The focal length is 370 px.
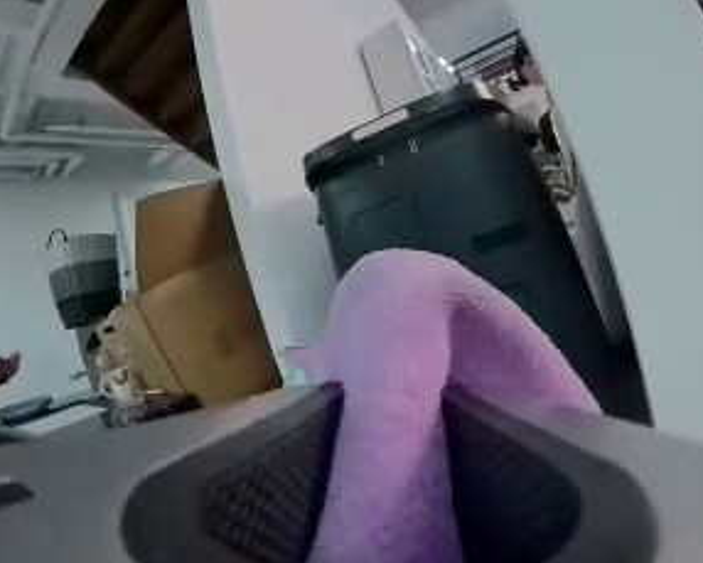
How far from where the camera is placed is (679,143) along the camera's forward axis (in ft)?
0.952

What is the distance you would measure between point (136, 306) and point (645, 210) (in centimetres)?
105.5

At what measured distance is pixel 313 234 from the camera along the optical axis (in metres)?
1.124

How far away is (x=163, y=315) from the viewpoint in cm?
94.8

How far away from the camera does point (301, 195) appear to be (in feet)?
3.663

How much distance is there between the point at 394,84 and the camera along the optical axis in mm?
1654

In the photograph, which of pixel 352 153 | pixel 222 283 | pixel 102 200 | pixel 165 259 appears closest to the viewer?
pixel 352 153

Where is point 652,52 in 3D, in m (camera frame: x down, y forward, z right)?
(-0.237, 0.277, 0.329)

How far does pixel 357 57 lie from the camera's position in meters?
1.694

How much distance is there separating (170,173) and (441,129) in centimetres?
378.2

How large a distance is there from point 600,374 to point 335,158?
0.741m

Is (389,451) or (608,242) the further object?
(608,242)

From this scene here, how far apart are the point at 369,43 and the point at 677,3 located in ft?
5.701

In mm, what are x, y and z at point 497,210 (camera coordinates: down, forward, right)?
(-136, 694, 291)

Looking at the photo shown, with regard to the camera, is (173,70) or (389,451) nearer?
(389,451)

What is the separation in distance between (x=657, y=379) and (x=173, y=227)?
101.8 cm

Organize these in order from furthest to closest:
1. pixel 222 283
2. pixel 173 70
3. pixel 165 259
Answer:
pixel 173 70 > pixel 222 283 > pixel 165 259

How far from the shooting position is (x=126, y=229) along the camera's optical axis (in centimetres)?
325.9

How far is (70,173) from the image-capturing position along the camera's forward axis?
113.40 inches

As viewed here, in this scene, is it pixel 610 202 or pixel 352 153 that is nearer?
pixel 610 202

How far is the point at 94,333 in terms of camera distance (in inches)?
49.41

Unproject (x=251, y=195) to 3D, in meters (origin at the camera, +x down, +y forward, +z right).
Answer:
(-0.222, 0.962, -0.268)

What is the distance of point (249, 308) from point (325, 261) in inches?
10.58
